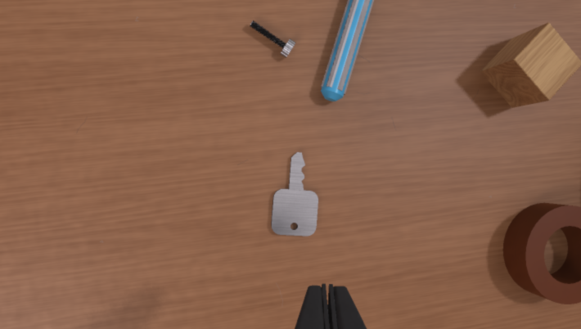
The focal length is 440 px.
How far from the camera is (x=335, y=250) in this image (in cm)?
24.0

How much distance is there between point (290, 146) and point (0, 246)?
0.492 feet

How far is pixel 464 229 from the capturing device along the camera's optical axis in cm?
25.3

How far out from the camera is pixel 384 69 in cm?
24.5

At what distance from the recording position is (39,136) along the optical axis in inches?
8.45

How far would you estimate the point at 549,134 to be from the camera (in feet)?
0.862

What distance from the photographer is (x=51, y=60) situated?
0.708ft

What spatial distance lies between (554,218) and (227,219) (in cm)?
17.9

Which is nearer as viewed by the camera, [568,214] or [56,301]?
[56,301]

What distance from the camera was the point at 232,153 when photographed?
0.231 meters

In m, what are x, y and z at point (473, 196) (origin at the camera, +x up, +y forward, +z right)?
(-0.019, 0.254, 0.106)

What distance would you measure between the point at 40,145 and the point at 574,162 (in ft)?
0.982

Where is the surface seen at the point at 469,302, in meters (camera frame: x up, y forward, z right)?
(-0.079, 0.253, 0.103)

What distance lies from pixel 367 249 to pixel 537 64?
132mm

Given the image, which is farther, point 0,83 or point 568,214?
point 568,214

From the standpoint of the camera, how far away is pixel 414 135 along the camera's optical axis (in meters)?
0.248
